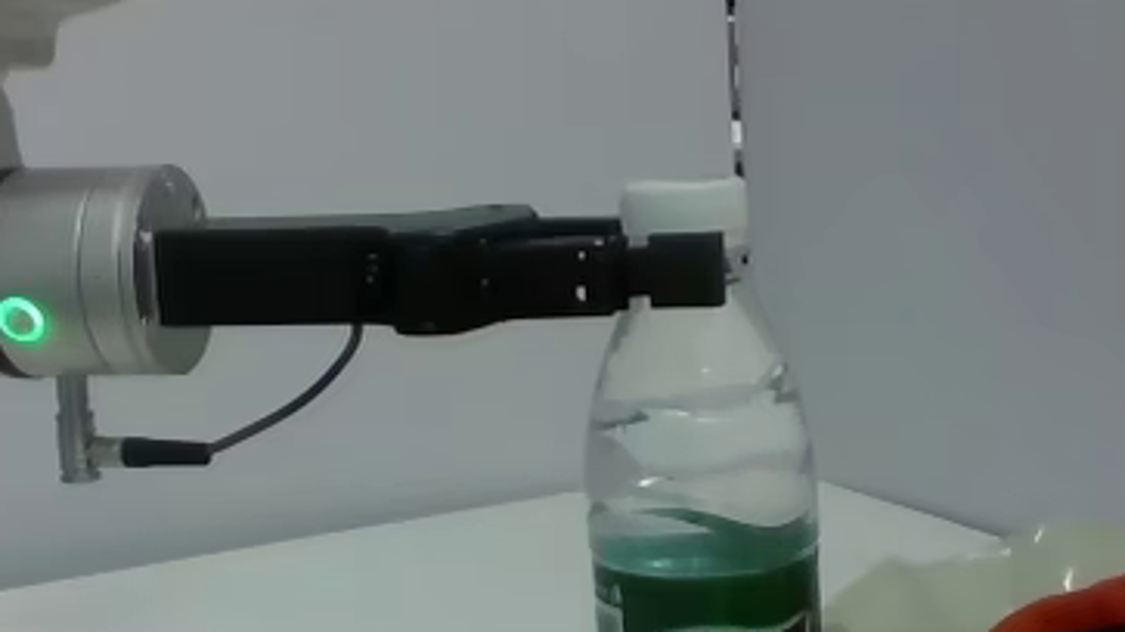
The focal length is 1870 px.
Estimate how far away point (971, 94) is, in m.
0.781
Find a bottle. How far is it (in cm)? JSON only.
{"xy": [698, 456], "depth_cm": 46.3}
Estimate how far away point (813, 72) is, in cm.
88.0
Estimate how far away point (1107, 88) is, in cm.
71.0
